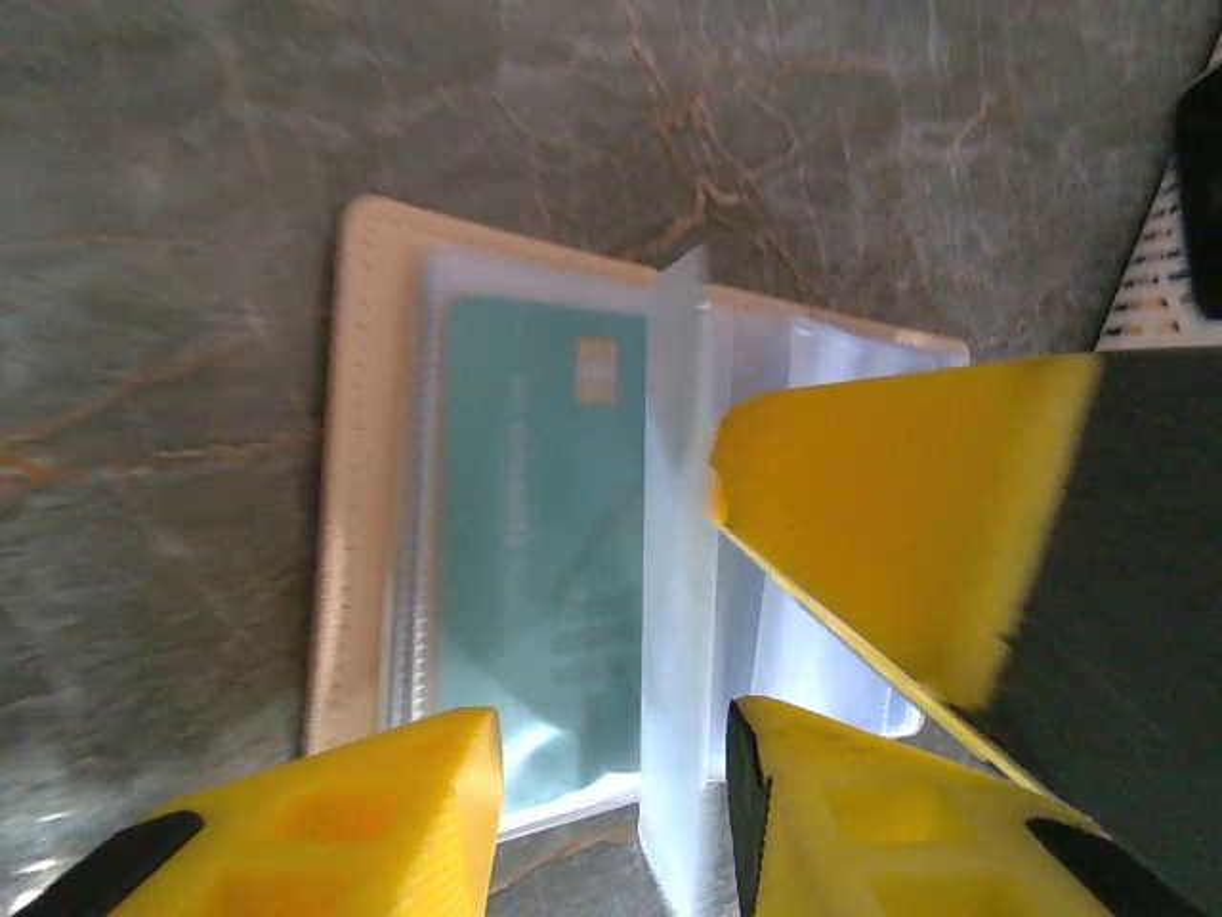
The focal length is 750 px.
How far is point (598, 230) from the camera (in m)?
0.14
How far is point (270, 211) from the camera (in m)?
0.11
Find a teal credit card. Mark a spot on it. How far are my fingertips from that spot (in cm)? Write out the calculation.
Where the fingertips would meet: at (611, 738), depth ~ 9.4 cm
Teal credit card: at (545, 381), depth ~ 13.4 cm
Ahead = object depth - fingertip depth = 13.4 - 9.4 = 4.0 cm
Right of the fingertips ~ -1.1 cm
Down from the fingertips ~ -4.9 cm
Total distance = sqrt(ahead**2 + right**2 + down**2) = sqrt(4.0**2 + (-1.1)**2 + (-4.9)**2) = 6.4 cm
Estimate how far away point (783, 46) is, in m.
0.16
